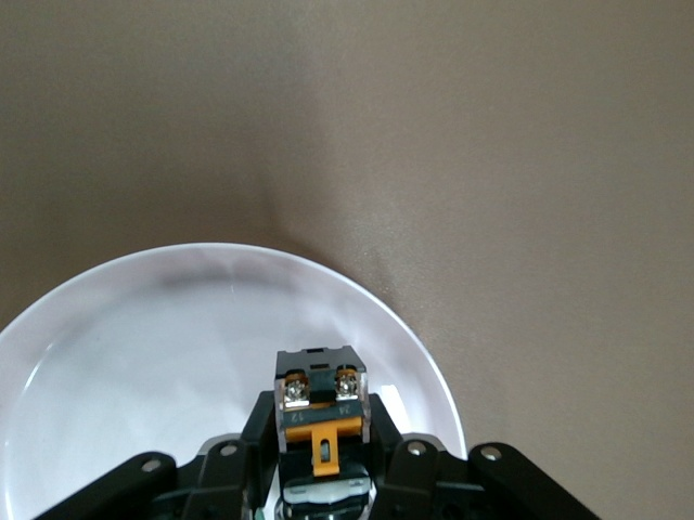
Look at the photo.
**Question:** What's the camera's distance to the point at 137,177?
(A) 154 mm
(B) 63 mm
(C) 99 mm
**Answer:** A

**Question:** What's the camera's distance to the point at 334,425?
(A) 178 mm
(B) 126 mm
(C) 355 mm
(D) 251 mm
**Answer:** B

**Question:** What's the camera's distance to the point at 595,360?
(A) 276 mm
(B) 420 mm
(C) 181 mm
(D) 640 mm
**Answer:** C

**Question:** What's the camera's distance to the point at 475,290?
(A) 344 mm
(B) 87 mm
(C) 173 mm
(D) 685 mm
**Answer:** C

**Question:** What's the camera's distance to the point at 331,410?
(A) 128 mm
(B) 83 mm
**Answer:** A

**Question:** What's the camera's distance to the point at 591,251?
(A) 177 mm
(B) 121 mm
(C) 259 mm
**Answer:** A

